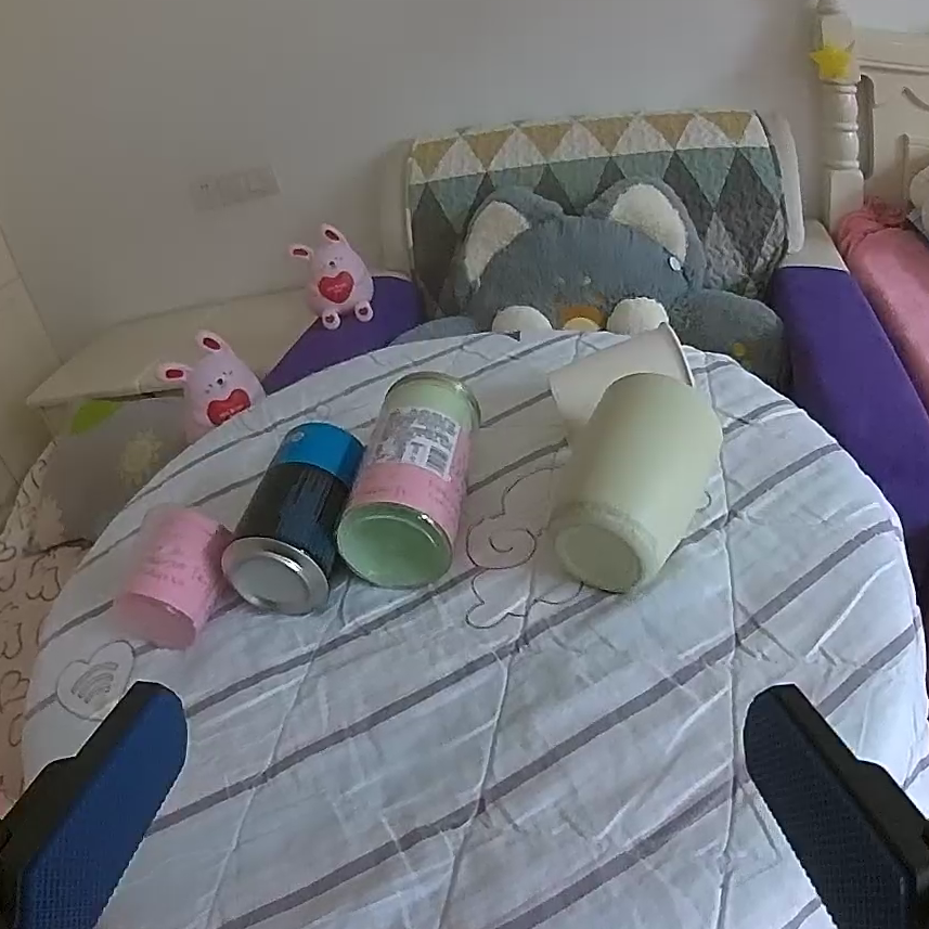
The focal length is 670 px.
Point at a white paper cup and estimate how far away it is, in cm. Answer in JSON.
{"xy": [650, 352], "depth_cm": 39.9}
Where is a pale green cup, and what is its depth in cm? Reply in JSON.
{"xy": [645, 455], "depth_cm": 32.4}
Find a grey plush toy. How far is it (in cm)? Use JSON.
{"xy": [627, 265], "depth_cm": 94.0}
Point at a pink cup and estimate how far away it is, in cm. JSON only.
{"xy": [176, 588], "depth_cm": 35.5}
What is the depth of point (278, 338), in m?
1.352
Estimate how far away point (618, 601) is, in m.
0.336
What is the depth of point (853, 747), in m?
0.243
